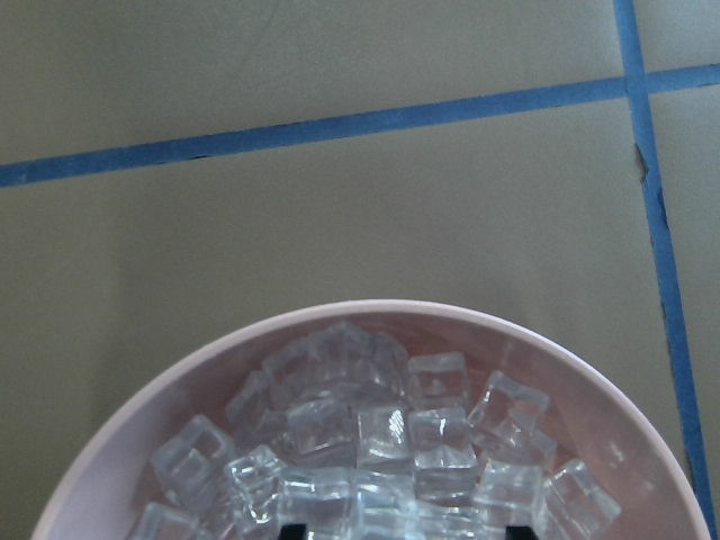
Q: Before I do anything, I need to know how wide the ice @ column 439, row 385 is. Give it in inches. A rough figure will do. Leave out the unit.
A: 1
Q: Estimate how far from the lens the ice @ column 439, row 385 is. Give it in inches. A rough figure will do. Leave out the unit.
A: 8
